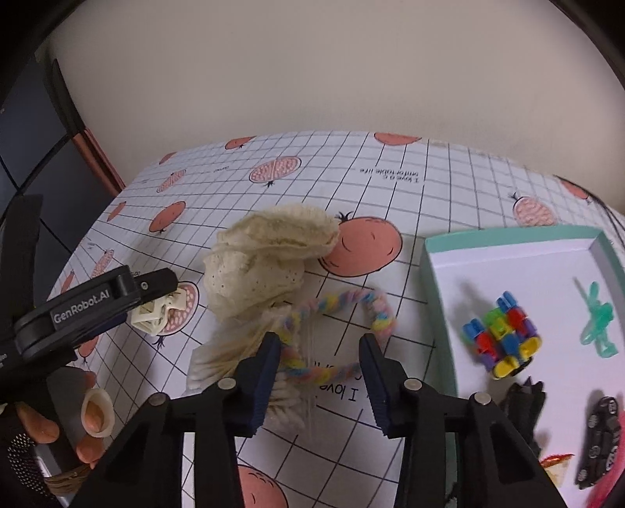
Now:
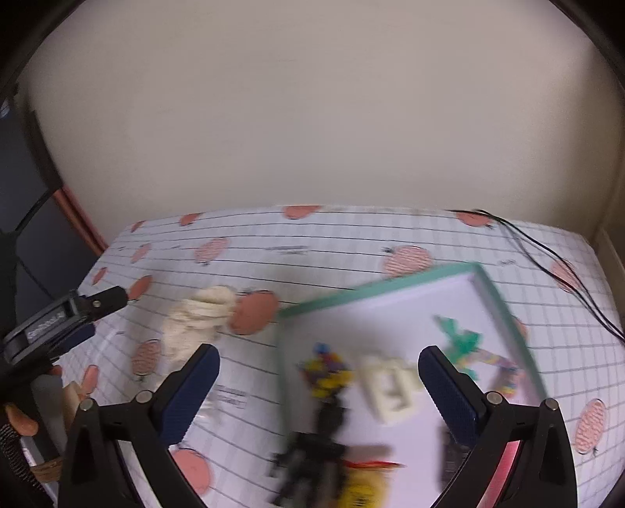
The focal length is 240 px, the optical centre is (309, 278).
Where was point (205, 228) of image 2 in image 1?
[262, 149]
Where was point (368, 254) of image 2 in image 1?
[495, 197]
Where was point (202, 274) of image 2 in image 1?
[264, 195]
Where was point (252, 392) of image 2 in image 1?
hidden
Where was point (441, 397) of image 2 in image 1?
on the gripper
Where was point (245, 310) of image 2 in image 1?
[348, 240]
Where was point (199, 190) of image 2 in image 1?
[254, 111]
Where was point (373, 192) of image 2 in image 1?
[477, 135]
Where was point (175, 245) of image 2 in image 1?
[220, 168]
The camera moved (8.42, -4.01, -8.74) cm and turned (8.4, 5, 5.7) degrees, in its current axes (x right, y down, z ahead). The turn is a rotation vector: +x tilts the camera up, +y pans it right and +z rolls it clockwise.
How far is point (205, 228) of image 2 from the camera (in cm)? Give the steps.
Same point in image 1: (262, 149)
Lens distortion: too large to triangulate
Estimated depth: about 41.9 cm
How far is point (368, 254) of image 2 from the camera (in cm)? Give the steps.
Same point in image 1: (495, 197)
Lens distortion: too large to triangulate
Estimated depth: about 28.2 cm
